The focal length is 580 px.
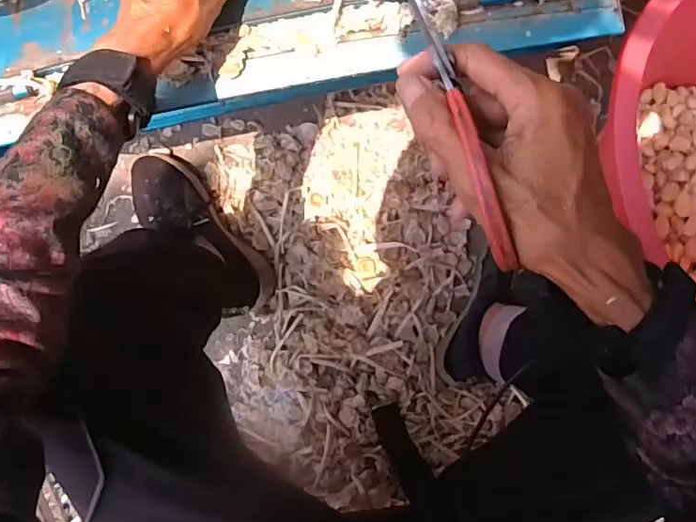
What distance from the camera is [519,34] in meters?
0.385

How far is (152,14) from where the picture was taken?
296 millimetres

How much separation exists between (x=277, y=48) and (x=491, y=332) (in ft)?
1.292

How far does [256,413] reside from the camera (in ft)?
2.358

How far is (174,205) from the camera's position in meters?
0.665

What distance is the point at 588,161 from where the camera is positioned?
24.2cm

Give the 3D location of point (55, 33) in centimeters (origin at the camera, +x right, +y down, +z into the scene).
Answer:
(-21.7, -16.6, 36.7)

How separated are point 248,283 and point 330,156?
0.627 ft

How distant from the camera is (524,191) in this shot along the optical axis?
0.239m

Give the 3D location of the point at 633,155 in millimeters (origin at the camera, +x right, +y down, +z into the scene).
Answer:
(235, -74, 426)

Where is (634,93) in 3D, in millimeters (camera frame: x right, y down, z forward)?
(242, -125, 424)

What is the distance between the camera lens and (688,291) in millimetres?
245

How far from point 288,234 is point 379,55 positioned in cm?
36.3

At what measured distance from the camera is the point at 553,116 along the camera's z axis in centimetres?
23.3

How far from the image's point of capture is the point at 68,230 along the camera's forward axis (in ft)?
0.898
